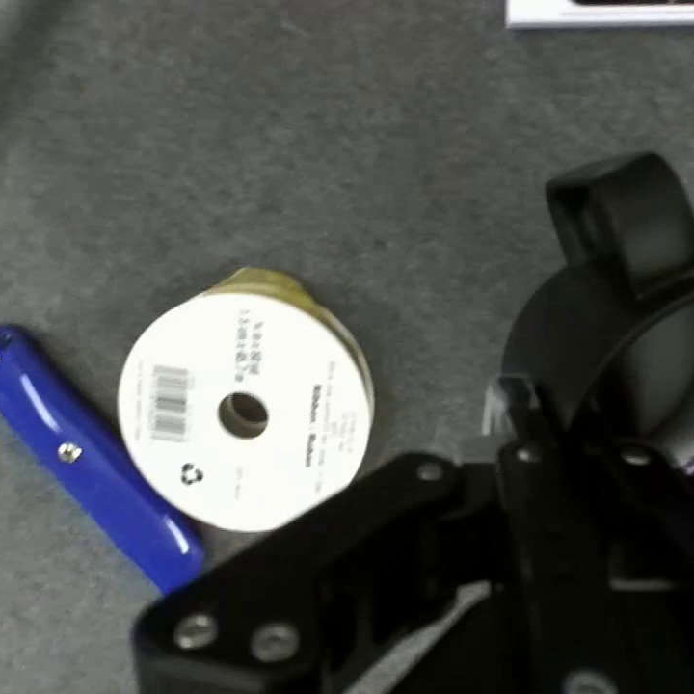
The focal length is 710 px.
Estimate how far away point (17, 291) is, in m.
0.298
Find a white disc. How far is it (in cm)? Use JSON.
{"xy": [237, 468], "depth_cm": 29.2}
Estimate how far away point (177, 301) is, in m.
0.297
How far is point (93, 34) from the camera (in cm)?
27.4
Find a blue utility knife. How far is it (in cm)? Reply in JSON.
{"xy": [78, 449], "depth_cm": 29.9}
